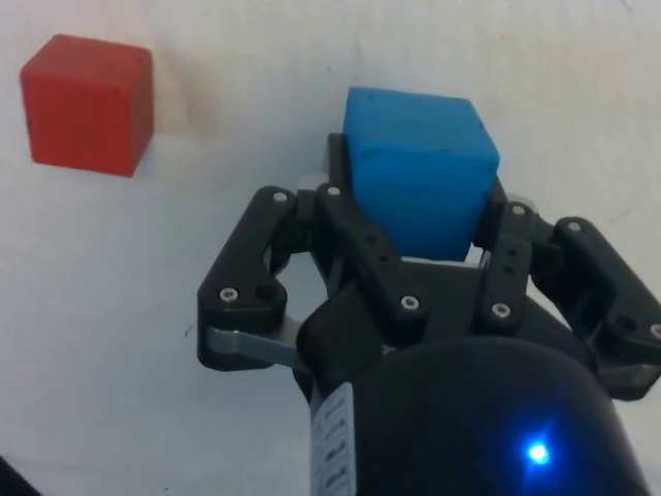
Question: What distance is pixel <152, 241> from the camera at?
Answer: 40.8 cm.

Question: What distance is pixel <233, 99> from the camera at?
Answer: 34.6 cm.

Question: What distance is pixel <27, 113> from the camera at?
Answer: 29.8 cm.

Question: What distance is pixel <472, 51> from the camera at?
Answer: 32.7 cm.

